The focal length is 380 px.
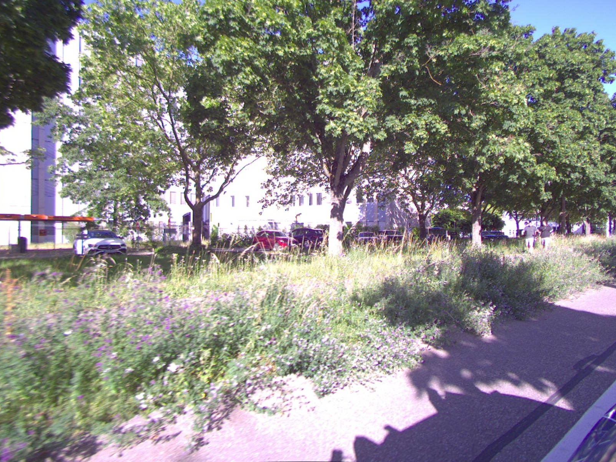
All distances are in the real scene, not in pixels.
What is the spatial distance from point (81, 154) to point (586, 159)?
1328 inches

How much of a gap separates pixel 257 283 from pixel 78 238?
12.2 m

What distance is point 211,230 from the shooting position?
37.4 meters

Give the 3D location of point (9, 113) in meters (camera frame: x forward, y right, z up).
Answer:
(7.04, -5.52, 2.09)

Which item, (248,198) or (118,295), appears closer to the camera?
(118,295)

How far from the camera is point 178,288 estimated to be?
7.71m

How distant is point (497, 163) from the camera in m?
18.3

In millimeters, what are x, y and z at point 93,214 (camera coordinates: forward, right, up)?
(32331, -18169, 1368)

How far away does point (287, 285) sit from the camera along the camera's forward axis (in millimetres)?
8969

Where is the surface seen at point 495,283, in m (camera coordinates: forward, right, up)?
(7.41, 3.63, -0.98)

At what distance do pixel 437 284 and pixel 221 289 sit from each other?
435cm

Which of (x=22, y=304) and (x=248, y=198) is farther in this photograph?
(x=248, y=198)

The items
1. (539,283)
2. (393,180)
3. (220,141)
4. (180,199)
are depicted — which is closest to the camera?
(539,283)

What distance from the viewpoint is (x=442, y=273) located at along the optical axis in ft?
20.8

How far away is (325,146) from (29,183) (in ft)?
138

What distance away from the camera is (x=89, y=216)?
1105 inches

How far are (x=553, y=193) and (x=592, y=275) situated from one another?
62.7 feet

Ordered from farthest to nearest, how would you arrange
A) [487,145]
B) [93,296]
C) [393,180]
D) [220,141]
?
[393,180]
[220,141]
[487,145]
[93,296]

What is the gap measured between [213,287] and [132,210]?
27142mm

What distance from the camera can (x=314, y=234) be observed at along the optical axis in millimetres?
27034

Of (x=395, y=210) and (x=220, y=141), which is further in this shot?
(x=395, y=210)

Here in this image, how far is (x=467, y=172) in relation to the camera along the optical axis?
65.8ft

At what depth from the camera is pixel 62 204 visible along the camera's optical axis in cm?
4601
